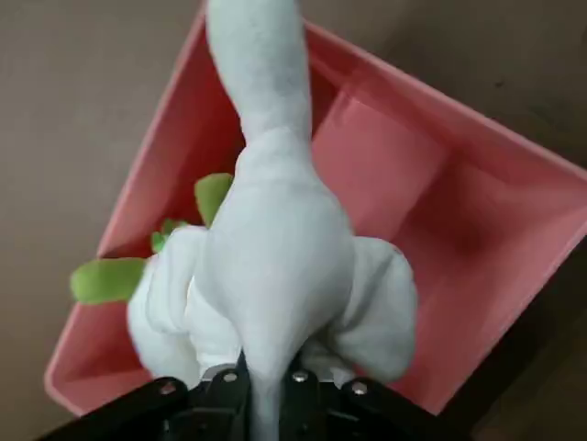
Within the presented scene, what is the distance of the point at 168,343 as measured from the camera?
0.167 meters

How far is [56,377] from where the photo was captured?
278 mm

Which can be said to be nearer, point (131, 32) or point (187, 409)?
point (187, 409)

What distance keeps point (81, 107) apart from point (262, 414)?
35.4cm

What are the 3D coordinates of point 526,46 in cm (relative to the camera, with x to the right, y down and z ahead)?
(16.9, -12.8, 25.7)

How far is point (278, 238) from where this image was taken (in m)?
0.136

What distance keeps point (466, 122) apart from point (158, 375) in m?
0.214

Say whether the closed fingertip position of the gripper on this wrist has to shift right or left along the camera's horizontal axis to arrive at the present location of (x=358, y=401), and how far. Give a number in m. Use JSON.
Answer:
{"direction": "right", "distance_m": 0.026}

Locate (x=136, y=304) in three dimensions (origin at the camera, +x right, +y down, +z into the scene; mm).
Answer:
(-89, 46, 199)

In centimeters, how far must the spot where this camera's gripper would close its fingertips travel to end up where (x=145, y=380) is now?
22.5

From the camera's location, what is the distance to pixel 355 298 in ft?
0.429

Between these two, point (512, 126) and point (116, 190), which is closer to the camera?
point (512, 126)

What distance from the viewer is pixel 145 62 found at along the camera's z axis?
32.4 cm

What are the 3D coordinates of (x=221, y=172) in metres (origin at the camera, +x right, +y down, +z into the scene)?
(-0.064, -0.044, 0.311)

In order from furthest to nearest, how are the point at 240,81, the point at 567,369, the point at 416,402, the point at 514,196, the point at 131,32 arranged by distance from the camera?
the point at 131,32, the point at 567,369, the point at 514,196, the point at 416,402, the point at 240,81

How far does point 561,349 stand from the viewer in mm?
281

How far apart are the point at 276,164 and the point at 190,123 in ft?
0.405

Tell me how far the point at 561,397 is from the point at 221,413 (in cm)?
32.3

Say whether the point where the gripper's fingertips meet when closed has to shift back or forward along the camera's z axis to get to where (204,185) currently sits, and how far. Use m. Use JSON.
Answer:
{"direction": "forward", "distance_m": 0.097}

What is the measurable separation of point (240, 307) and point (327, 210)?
2.18 inches

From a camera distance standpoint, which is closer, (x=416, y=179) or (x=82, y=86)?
(x=416, y=179)

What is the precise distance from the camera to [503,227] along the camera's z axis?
0.842 ft

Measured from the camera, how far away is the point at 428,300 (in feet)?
0.961

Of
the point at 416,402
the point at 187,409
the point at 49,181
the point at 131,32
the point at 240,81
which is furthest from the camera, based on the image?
the point at 49,181

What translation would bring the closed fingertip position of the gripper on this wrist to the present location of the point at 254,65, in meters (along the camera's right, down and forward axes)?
(-0.009, -0.124, 0.001)

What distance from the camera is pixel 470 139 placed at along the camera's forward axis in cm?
22.2
